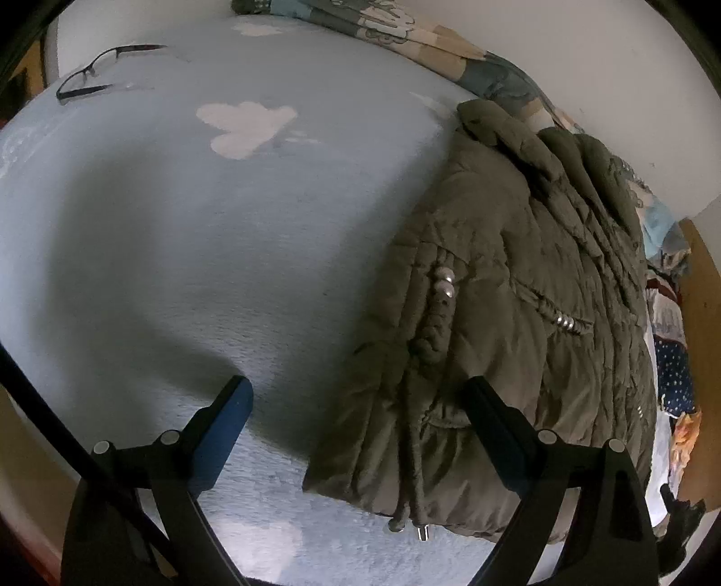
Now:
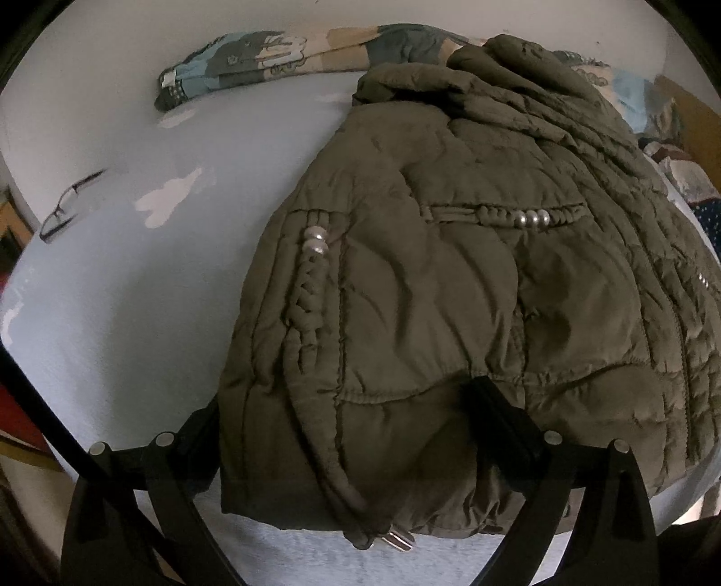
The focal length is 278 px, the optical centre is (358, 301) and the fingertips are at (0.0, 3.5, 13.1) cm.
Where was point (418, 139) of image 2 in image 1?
[515, 210]
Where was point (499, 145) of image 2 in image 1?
[557, 243]
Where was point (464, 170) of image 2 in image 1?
[540, 259]
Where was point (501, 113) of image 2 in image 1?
[569, 216]
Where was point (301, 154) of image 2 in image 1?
[405, 158]
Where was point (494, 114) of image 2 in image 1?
[564, 215]
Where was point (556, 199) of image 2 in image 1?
[580, 312]
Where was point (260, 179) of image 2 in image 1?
[367, 166]
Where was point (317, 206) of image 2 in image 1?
[447, 246]
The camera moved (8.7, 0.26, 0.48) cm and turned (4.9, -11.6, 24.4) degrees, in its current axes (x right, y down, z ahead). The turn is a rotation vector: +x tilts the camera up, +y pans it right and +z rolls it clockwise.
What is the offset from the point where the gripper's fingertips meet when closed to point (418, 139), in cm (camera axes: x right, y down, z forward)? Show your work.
In image 1: (515, 210)
Lens distortion: too large to triangulate
Depth ≈ 18.1 cm
Right of the camera ≈ 4.6 cm
Down from the camera ≈ -12.2 cm
From the fingertips = (right, down, depth) − fingertips = (4.6, -12.2, 18.1) − (0.0, 3.5, 13.1) = (4.6, -15.7, 5.0) cm
Would closing now pinch that exact spot? no
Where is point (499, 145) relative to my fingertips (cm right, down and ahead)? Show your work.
In image 1: (557, 243)
Lens distortion: too large to triangulate
Depth ≈ 18.6 cm
Right of the camera ≈ 11.9 cm
Down from the camera ≈ -13.2 cm
From the fingertips = (right, down, depth) − fingertips = (11.9, -13.2, 18.6) − (0.0, 3.5, 13.1) = (11.9, -16.7, 5.5) cm
Would closing now pinch that exact spot? no
